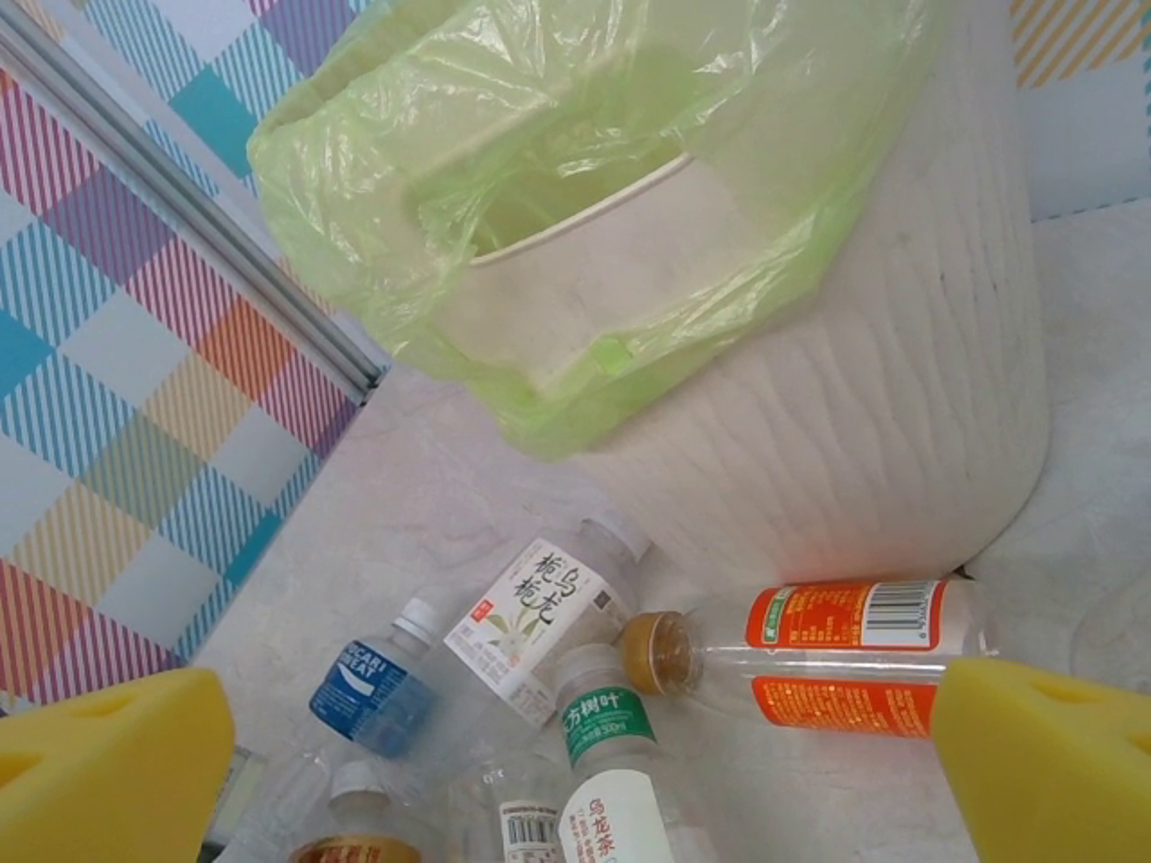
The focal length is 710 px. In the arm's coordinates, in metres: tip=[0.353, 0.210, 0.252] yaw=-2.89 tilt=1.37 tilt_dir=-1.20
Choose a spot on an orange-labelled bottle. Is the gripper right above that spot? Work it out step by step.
Orange-labelled bottle: at (846, 648)
Where the gripper would land: below the image
Offset right in the image ≈ 0.014 m
Offset up in the image ≈ 0.103 m
Image right, in the arm's axes = (cos(yaw), sin(yaw)) = (cos(-2.89), sin(-2.89)) = (-0.969, -0.249)
Image up, in the arm's axes = (-sin(yaw), cos(yaw)) = (0.249, -0.969)
Move = offset right × image right + offset up × image up = 0.014 × (-0.969, -0.249) + 0.103 × (0.249, -0.969) = (0.012, -0.103) m
Goal = tip + move = (0.353, 0.210) + (0.012, -0.103) = (0.365, 0.107) m
Length of the move = √(0.012² + (-0.103)²) = 0.104 m
Lined up (within 0.02 m)? 0.104 ≥ 0.02, so no
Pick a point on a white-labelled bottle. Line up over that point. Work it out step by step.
White-labelled bottle: at (540, 603)
Where the gripper would land: below the image
Offset right in the image ≈ -0.130 m
Offset up in the image ≈ 0.187 m
Image right, in the arm's axes = (cos(yaw), sin(yaw)) = (cos(-2.89), sin(-2.89)) = (-0.969, -0.249)
Image up, in the arm's axes = (-sin(yaw), cos(yaw)) = (0.249, -0.969)
Move = offset right × image right + offset up × image up = -0.130 × (-0.969, -0.249) + 0.187 × (0.249, -0.969) = (0.173, -0.149) m
Goal = tip + move = (0.353, 0.210) + (0.173, -0.149) = (0.526, 0.061) m
Length of the move = √(0.173² + (-0.149)²) = 0.228 m
Lined up before the move (within 0.02 m)? 0.228 ≥ 0.02, so no
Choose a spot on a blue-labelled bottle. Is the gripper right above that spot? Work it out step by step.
Blue-labelled bottle: at (369, 684)
Where the gripper would land: below the image
Offset right in the image ≈ -0.245 m
Offset up in the image ≈ 0.172 m
Image right, in the arm's axes = (cos(yaw), sin(yaw)) = (cos(-2.89), sin(-2.89)) = (-0.969, -0.249)
Image up, in the arm's axes = (-sin(yaw), cos(yaw)) = (0.249, -0.969)
Move = offset right × image right + offset up × image up = -0.245 × (-0.969, -0.249) + 0.172 × (0.249, -0.969) = (0.280, -0.106) m
Goal = tip + move = (0.353, 0.210) + (0.280, -0.106) = (0.633, 0.104) m
Length of the move = √(0.280² + (-0.106)²) = 0.299 m
Lined up (within 0.02 m)? 0.299 ≥ 0.02, so no
